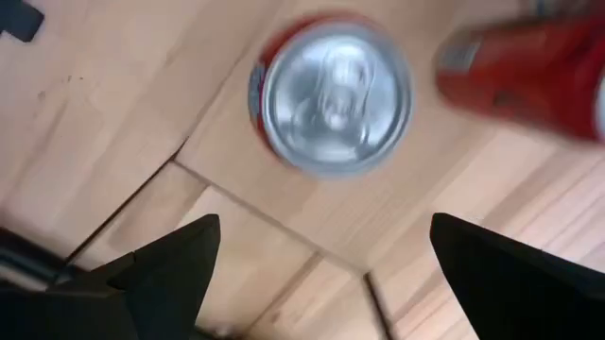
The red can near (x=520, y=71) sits 5.0 inches from the gripper's fingertips.
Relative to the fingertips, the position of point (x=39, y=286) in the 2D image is lower.
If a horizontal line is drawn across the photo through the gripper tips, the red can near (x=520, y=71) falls above it.
